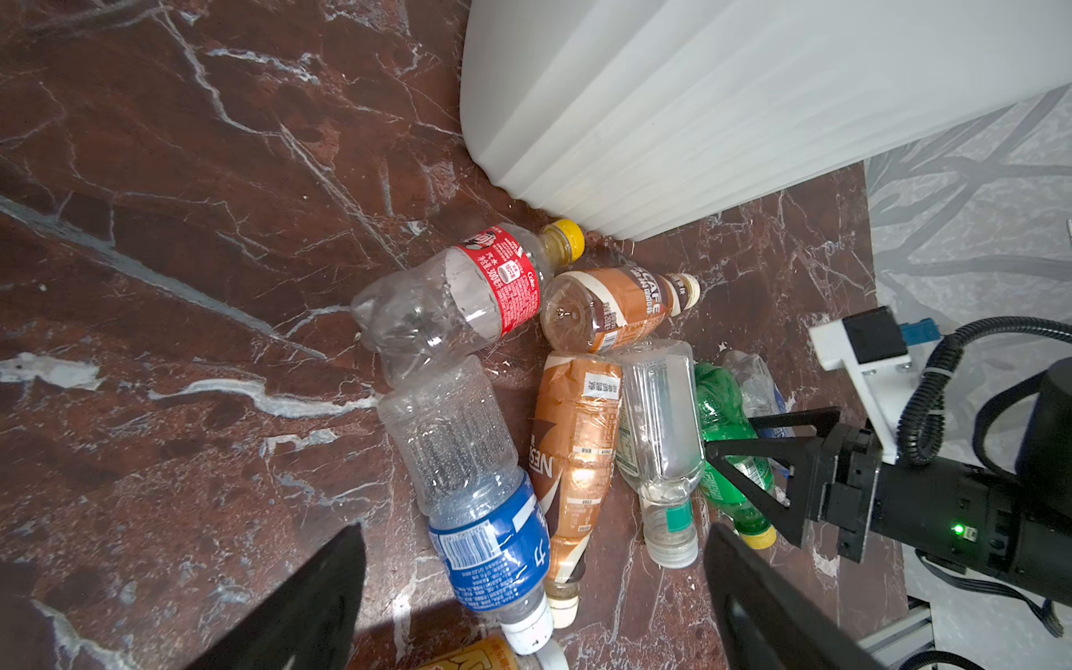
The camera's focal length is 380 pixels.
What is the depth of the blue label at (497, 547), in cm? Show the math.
Physical size: about 5.7 cm
Opposite edges: (447, 570), (546, 526)
Size in the image = sqrt((546 - 447)^2 + (570 - 526)^2) = 108 px
Depth = focal length * physical size / size in the image = 380 * 5.7 / 108 = 20.1 cm
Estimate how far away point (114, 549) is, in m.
0.172
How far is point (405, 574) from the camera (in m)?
0.229
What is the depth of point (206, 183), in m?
0.205
